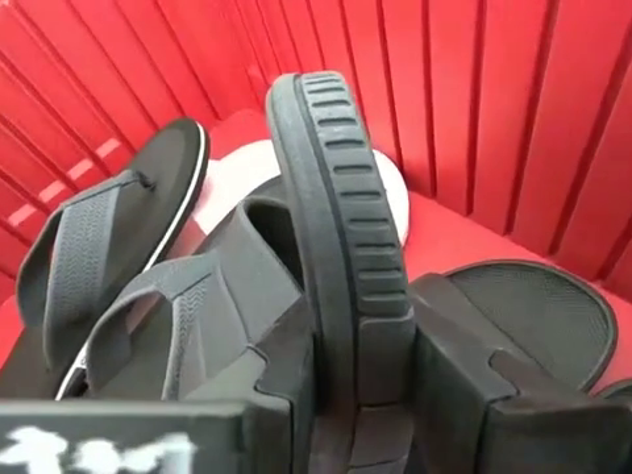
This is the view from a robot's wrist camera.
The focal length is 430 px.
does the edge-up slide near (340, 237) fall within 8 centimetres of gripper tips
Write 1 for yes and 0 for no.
1
